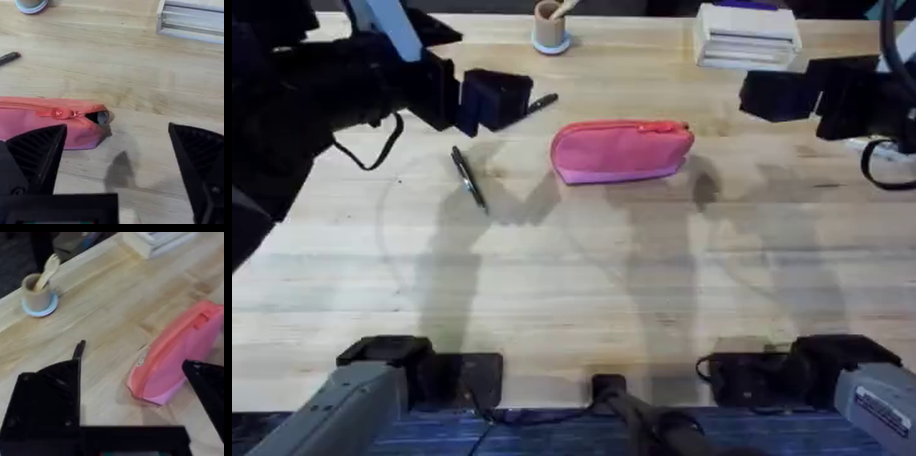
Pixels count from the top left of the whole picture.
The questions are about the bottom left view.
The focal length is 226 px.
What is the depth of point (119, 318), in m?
0.51
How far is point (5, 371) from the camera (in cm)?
45.5
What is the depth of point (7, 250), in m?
1.96
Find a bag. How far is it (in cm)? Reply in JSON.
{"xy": [176, 353], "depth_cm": 36.4}
